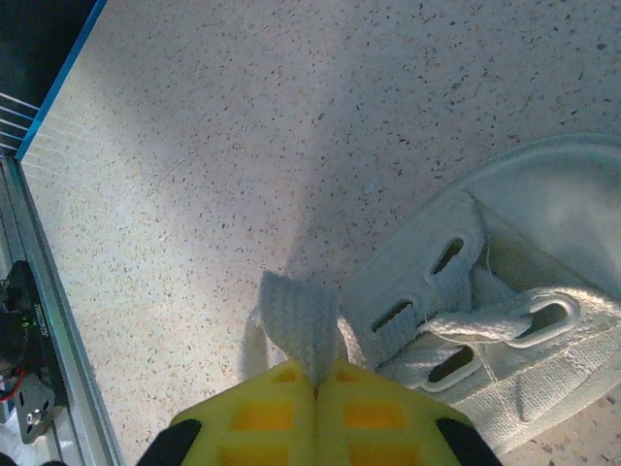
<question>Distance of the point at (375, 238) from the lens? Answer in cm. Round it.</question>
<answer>21</answer>
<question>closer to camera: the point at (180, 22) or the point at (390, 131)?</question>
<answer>point at (390, 131)</answer>
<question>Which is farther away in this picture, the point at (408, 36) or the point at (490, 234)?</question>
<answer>point at (408, 36)</answer>
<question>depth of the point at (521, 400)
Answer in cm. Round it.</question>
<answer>12</answer>
